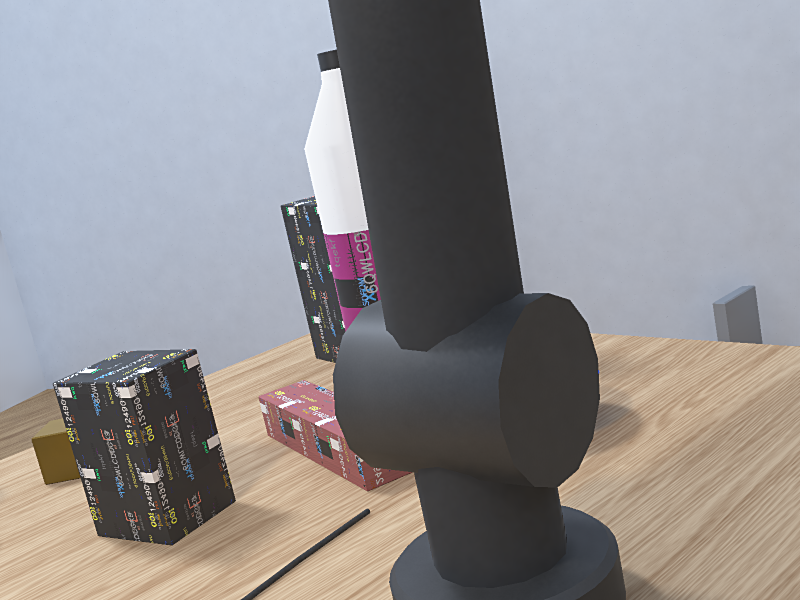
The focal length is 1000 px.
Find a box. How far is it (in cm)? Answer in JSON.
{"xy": [146, 444], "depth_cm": 67.5}
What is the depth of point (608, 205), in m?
3.58
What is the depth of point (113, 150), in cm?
446.0
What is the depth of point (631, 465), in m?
0.66
